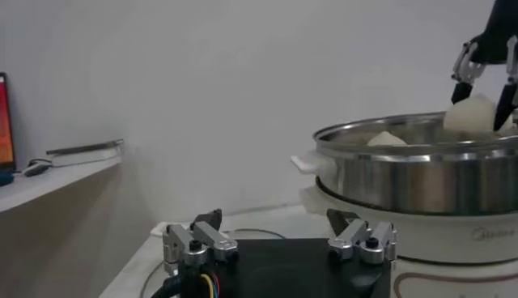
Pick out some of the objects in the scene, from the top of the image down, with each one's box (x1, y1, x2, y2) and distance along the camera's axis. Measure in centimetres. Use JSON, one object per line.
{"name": "stainless steel steamer pot", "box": [298, 113, 518, 216], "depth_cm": 25.1}
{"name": "white book", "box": [50, 147, 120, 167], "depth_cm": 61.8}
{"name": "white electric cooker base", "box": [300, 186, 518, 264], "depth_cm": 26.1}

